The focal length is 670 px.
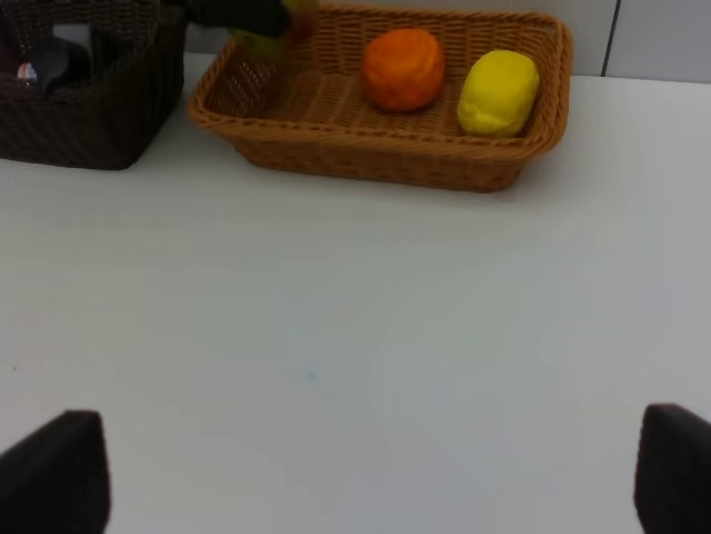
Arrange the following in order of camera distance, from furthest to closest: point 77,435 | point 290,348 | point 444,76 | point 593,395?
point 444,76 → point 290,348 → point 593,395 → point 77,435

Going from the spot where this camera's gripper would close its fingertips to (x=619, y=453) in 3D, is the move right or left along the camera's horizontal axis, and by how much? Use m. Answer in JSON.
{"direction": "right", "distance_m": 0.148}

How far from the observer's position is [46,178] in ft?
2.002

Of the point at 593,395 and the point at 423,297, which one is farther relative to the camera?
the point at 423,297

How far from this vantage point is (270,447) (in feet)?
1.349

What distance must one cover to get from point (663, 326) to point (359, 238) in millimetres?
224

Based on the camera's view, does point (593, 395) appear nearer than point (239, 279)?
Yes

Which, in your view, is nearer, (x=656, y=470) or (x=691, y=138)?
(x=656, y=470)

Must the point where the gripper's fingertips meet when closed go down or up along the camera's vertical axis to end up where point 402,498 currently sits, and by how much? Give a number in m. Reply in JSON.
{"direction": "down", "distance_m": 0.098}

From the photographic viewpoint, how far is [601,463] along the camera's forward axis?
38.6 centimetres

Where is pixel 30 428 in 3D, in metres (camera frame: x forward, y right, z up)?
(0.437, -0.209, -0.101)

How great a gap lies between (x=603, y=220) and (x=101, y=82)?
1.310 ft

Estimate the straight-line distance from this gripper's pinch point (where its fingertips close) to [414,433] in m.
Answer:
0.299

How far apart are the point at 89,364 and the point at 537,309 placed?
31.2 cm

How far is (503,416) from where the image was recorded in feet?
1.349

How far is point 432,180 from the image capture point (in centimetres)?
54.5

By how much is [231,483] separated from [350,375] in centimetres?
10.0

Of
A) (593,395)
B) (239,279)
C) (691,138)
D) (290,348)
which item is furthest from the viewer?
(691,138)

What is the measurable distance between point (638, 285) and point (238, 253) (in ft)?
0.969

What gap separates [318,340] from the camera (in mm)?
462

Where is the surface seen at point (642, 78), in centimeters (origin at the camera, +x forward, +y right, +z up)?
(63.4, 27.1, 18.1)

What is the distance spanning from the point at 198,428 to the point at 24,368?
0.142 m

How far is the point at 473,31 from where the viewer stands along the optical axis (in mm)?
610

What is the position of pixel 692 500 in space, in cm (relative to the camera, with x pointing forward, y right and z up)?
(10.2, 5.1, -3.4)

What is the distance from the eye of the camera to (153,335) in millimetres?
479

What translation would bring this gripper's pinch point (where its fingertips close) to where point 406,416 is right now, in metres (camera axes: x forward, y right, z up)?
(0.297, 0.028, -0.059)

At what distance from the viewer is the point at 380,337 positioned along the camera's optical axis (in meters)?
0.459
